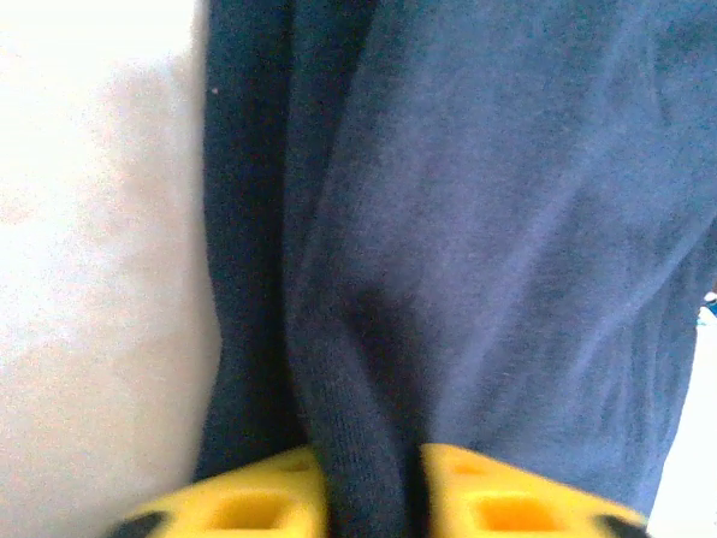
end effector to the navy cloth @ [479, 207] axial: 3.8 centimetres
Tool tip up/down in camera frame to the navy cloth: up
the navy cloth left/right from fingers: 2.3 centimetres to the right
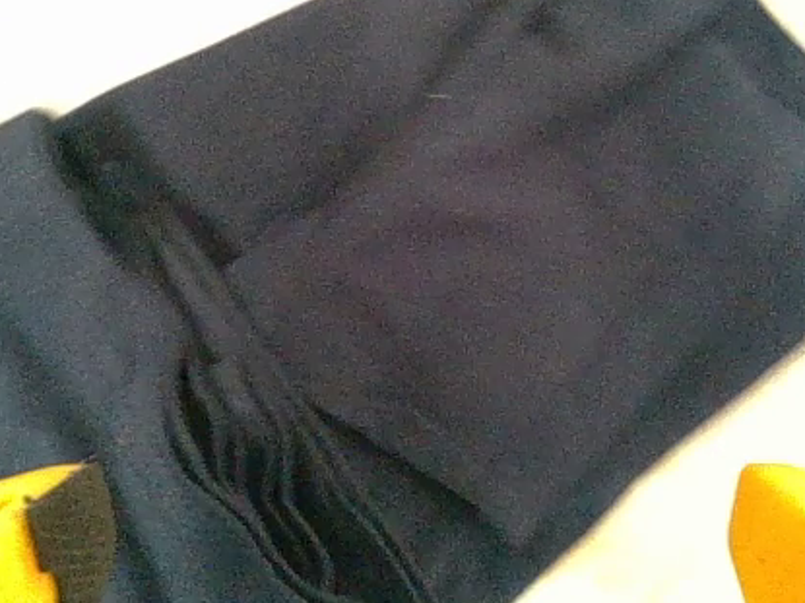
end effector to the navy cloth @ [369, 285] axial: 11.1 centimetres
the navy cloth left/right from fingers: 1.3 centimetres to the left
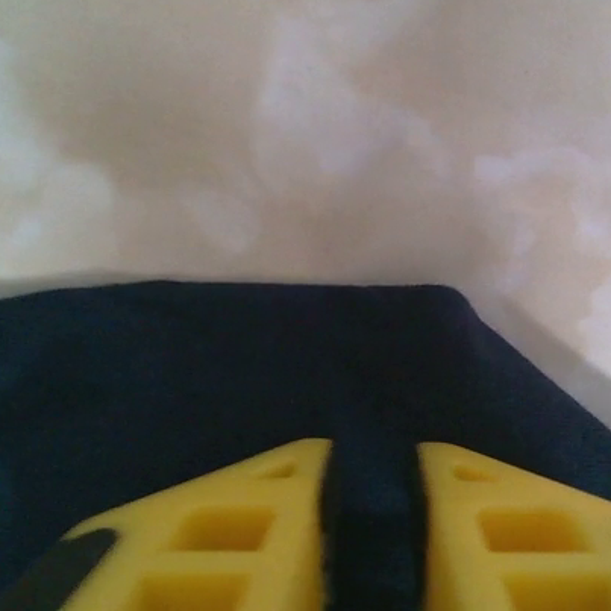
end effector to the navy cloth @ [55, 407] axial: 0.5 centimetres
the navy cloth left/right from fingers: 5.2 centimetres to the left
